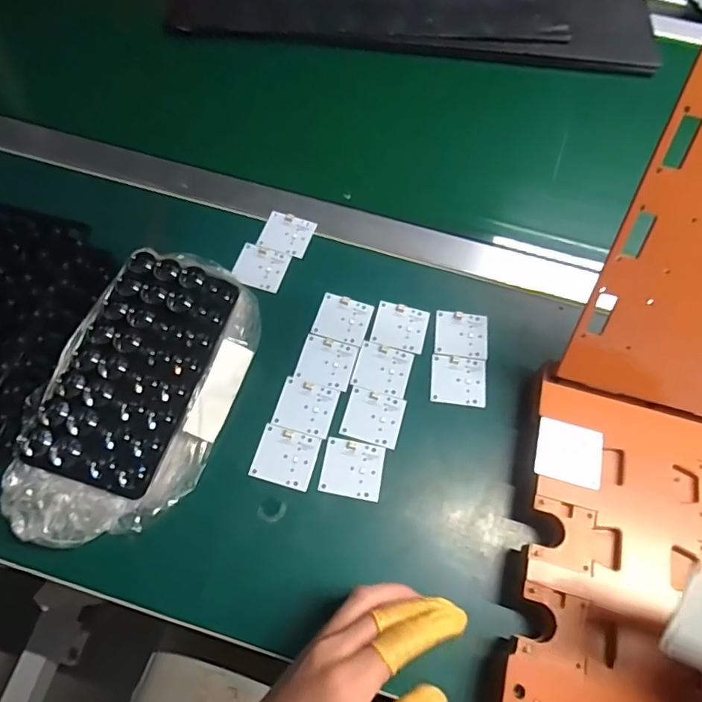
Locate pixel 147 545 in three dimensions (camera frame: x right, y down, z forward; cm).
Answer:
(-15.1, 14.5, 37.9)

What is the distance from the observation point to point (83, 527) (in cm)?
36.8

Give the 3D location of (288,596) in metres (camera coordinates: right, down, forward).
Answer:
(-0.045, 0.176, 0.366)

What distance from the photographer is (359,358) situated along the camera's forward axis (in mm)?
446

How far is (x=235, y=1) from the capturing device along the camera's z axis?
608 mm

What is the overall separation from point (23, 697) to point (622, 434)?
962 mm

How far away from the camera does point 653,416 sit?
0.398 metres

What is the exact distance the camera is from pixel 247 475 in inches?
15.75

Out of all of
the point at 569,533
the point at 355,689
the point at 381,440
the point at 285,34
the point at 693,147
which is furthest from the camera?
the point at 285,34

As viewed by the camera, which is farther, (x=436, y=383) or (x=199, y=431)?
(x=436, y=383)

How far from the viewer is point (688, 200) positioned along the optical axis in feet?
1.083

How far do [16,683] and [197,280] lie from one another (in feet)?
2.622

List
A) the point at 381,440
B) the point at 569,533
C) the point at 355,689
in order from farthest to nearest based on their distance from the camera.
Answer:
the point at 381,440 → the point at 569,533 → the point at 355,689

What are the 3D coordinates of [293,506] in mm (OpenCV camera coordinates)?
(-44, 120, 393)

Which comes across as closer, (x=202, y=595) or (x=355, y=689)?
(x=355, y=689)

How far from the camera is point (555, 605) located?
0.343 meters

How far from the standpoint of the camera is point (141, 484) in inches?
14.95

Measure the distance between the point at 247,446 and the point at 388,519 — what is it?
0.409 ft

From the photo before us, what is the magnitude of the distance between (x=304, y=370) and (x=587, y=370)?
0.743 feet

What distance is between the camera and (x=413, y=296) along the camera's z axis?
0.479 metres

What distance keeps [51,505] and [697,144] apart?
0.493 meters

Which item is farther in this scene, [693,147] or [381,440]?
[381,440]

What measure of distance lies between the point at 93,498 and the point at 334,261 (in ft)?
0.932
